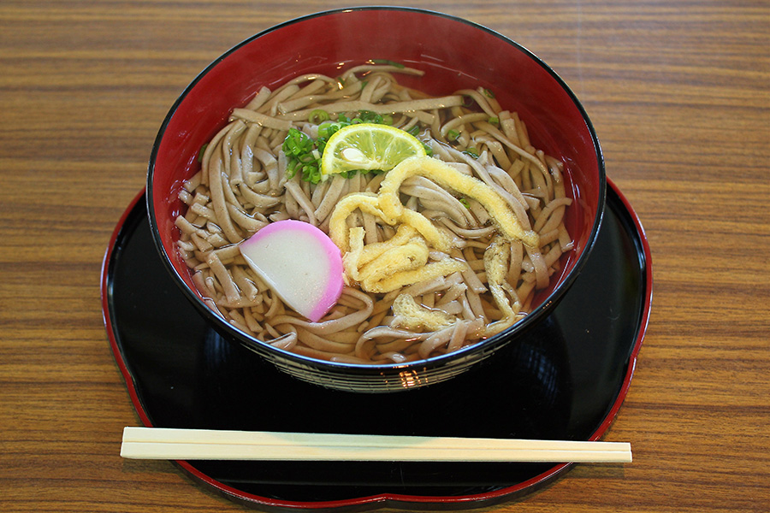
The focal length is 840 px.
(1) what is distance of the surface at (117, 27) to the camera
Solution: Somewhere near 18.3 inches.
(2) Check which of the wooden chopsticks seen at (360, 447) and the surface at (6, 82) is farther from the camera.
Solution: The farther one is the surface at (6, 82).
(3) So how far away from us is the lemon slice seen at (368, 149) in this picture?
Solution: The depth is 13.8 inches.
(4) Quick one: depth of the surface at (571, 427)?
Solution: Estimated at 12.4 inches.
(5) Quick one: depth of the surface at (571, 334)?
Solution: About 13.2 inches from the camera.
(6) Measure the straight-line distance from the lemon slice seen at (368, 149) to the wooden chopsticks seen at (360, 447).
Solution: Roughly 4.8 inches.
